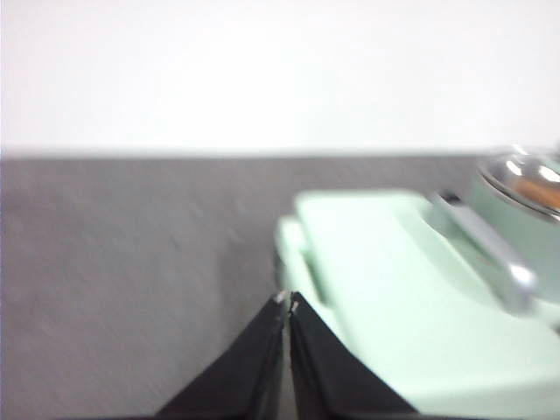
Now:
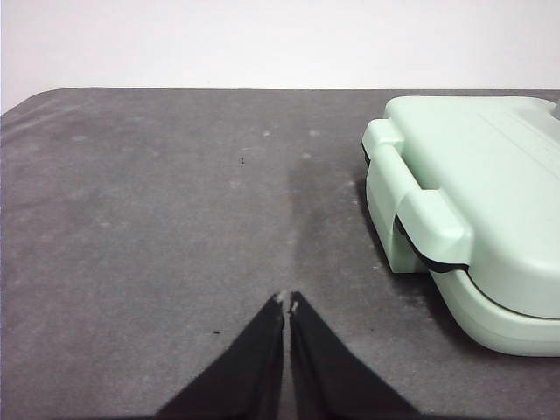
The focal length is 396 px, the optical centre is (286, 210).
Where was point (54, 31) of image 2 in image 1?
out of view
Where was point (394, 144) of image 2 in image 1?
[300, 251]
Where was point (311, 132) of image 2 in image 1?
[238, 209]
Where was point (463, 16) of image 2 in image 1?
[367, 94]
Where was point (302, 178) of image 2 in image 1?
[230, 262]
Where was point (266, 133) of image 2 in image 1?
[197, 210]
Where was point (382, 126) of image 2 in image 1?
[291, 227]
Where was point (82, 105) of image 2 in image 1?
[14, 182]
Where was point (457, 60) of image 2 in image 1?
[364, 129]
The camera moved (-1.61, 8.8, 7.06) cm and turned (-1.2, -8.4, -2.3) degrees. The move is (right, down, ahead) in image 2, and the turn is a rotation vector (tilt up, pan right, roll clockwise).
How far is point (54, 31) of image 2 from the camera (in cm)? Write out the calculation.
Match in image 1: out of view, so can't triangulate
Depth ≈ 63.2 cm
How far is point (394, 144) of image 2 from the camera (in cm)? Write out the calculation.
Match in image 1: (300, 251)
Lens distortion: small
With the camera's turn undone = (300, 251) rotated by (1.2, 8.4, 2.3) degrees = (357, 245)
Parallax in y = 245 - 144 = 101 px
Pixels from centre = 245 - 210 = 35 px
Depth = (focal length · move down - pixels from centre · move ahead) / parallax = (396 · 8.8 - 35 · 7.06) / 101 = (3484.8 - 247.1) / 101 = 3237.7 / 101 = 32.1 cm
